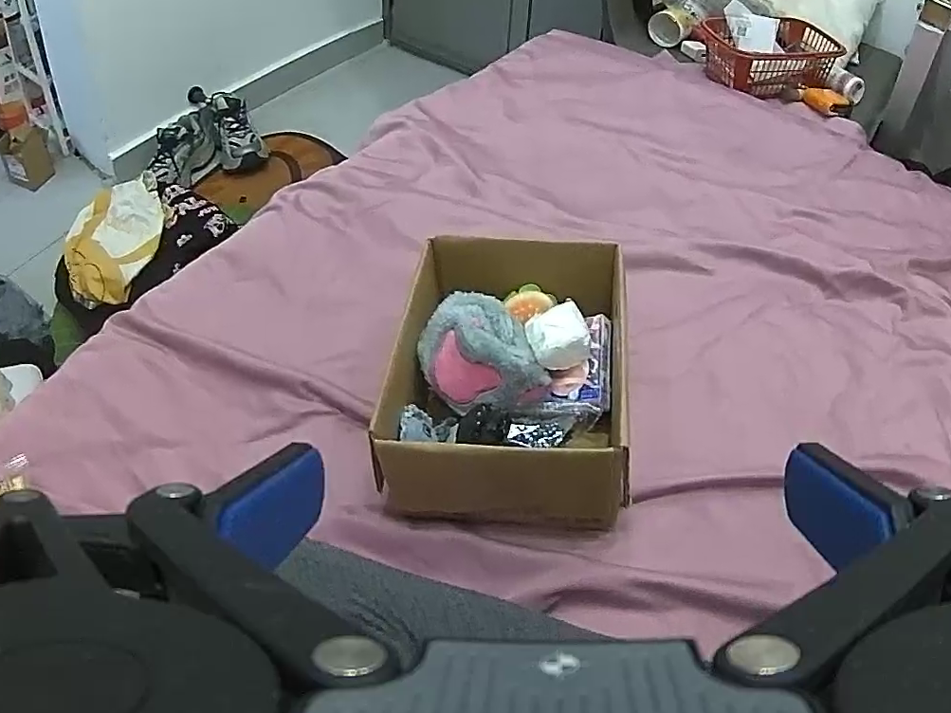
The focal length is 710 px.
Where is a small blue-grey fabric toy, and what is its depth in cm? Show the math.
Pixel: (471, 348)
Edges: (446, 299), (504, 409)
Apparent size = √((504 - 446)² + (409 - 299)²) = 124 px
True size ≈ 8.3 cm
Depth = focal length · true size / apparent size = 710 · 8.3 / 124 = 47.5 cm
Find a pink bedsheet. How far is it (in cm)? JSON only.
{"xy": [813, 292], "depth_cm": 62.9}
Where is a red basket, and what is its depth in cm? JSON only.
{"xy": [809, 57], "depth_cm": 92.1}
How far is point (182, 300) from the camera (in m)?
0.567
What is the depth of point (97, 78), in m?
1.207
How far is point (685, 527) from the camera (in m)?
0.451
